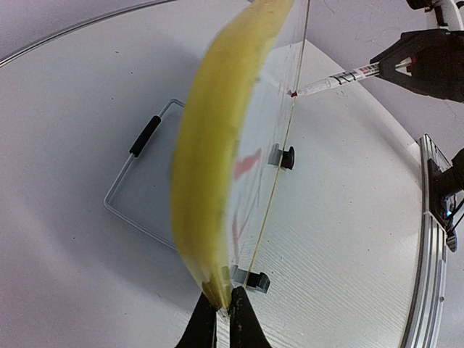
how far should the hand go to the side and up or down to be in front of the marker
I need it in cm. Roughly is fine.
The move is 10 centimetres to the right and 8 centimetres up.
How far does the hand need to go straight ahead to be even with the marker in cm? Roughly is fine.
13 centimetres or so.
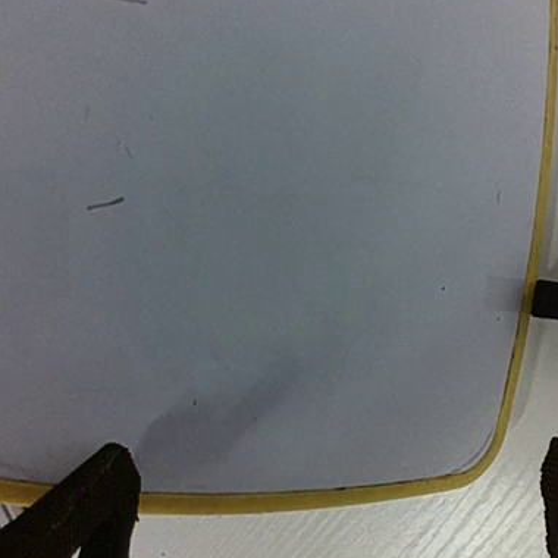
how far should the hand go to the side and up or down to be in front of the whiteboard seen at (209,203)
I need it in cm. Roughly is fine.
The move is 3 centimetres to the left and 4 centimetres up.
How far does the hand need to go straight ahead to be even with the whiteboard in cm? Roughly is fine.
4 centimetres or so.
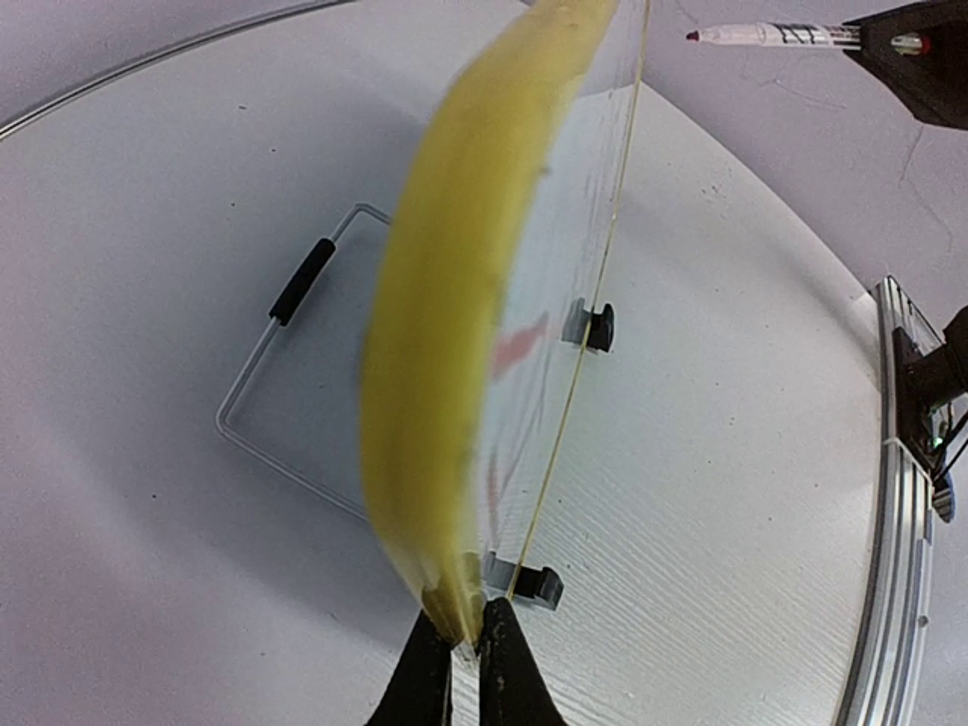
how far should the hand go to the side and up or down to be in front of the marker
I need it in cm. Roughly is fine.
The move is 11 centimetres to the right and 13 centimetres up.
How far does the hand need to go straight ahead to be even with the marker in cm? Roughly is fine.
13 centimetres or so.
